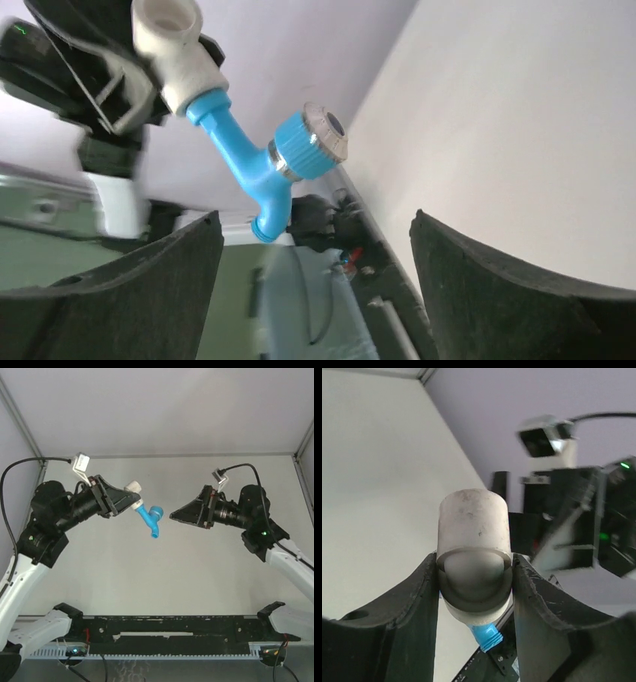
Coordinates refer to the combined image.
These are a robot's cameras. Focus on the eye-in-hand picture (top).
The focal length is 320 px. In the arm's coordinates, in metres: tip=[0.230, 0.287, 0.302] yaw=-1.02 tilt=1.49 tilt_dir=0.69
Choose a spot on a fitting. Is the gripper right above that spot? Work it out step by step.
Fitting: at (176, 48)
Spot straight below the gripper: (614, 284)
Gap right in the image ≈ -0.026 m
Gap up in the image ≈ 0.097 m
Image right, in the arm's axes = (cos(yaw), sin(yaw)) = (cos(-1.02), sin(-1.02)) = (0.523, -0.852)
Image up, in the arm's axes = (-sin(yaw), cos(yaw)) = (0.852, 0.523)
Move = gap right · image right + gap up · image up = -0.026 · (0.523, -0.852) + 0.097 · (0.852, 0.523) = (0.069, 0.073) m
Goal = tip + move = (0.230, 0.287) + (0.069, 0.073) = (0.299, 0.360) m
Length of the move = √(0.069² + 0.073²) = 0.100 m
Lined up (within 0.02 m)? 0.100 ≥ 0.02, so no
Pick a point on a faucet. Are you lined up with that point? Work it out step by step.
Faucet: at (266, 161)
Spot straight below the gripper: (614, 284)
Gap right in the image ≈ -0.019 m
Gap up in the image ≈ 0.035 m
Image right, in the arm's axes = (cos(yaw), sin(yaw)) = (cos(-1.02), sin(-1.02)) = (0.523, -0.852)
Image up, in the arm's axes = (-sin(yaw), cos(yaw)) = (0.852, 0.523)
Move = gap right · image right + gap up · image up = -0.019 · (0.523, -0.852) + 0.035 · (0.852, 0.523) = (0.020, 0.034) m
Goal = tip + move = (0.230, 0.287) + (0.020, 0.034) = (0.250, 0.321) m
Length of the move = √(0.020² + 0.034²) = 0.039 m
Lined up (within 0.02 m)? 0.039 ≥ 0.02, so no
